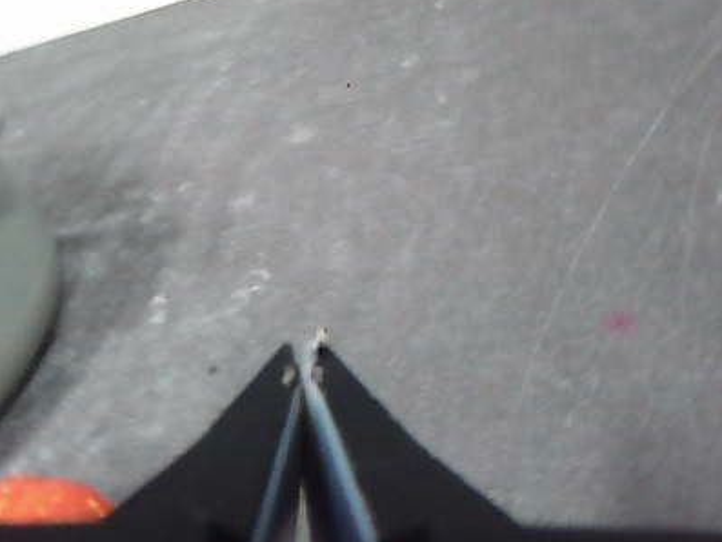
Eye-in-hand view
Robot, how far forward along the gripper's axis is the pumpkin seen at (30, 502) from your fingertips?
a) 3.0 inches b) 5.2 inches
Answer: a
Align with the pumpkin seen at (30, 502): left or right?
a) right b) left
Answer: b
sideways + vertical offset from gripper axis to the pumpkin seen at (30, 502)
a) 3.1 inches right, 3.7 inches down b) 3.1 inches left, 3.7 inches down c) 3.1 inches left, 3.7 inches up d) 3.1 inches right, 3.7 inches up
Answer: b
